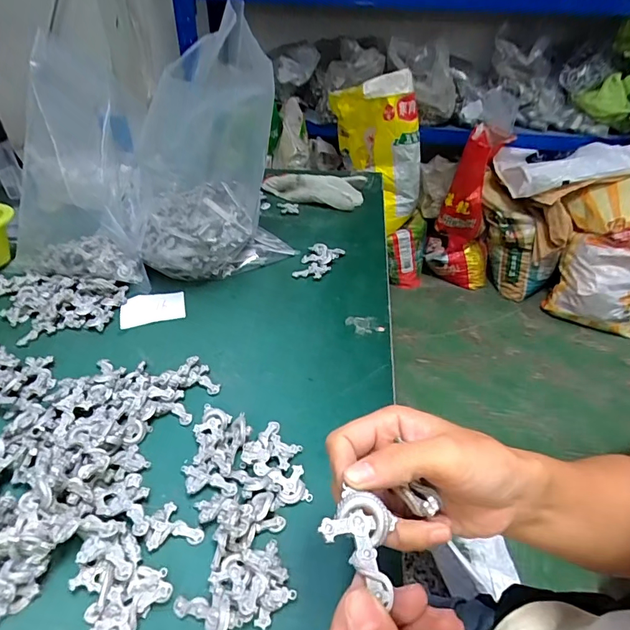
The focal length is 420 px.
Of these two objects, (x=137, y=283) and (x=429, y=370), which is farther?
(x=429, y=370)

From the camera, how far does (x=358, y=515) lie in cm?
18.6

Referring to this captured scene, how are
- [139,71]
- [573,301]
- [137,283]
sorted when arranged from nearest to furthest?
[137,283], [139,71], [573,301]

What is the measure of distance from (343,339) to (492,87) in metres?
1.752

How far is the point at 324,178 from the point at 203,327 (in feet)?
1.230

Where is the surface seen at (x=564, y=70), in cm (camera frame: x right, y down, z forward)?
(97.5, -95.8, 165.6)

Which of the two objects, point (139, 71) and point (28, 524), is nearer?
point (28, 524)

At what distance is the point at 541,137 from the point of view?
1796 mm

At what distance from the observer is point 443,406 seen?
4.224 ft

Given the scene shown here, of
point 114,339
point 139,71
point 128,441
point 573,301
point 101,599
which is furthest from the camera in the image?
point 573,301

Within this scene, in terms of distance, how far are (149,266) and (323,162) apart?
4.585 ft

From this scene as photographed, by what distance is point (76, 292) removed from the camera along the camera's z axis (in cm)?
52.2

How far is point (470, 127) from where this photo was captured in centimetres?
192.7

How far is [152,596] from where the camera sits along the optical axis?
275mm

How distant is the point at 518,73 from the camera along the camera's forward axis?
166.5 cm

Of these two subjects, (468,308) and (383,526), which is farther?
(468,308)

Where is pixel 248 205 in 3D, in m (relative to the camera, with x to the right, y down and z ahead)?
(-0.099, -0.162, 0.629)

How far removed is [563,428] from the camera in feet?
4.150

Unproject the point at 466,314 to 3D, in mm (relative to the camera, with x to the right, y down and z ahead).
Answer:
(597, -1, 1668)

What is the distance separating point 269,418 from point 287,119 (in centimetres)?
159.4

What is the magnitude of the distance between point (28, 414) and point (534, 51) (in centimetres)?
193.7

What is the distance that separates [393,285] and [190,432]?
154.1 centimetres

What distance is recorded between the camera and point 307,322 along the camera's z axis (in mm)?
505
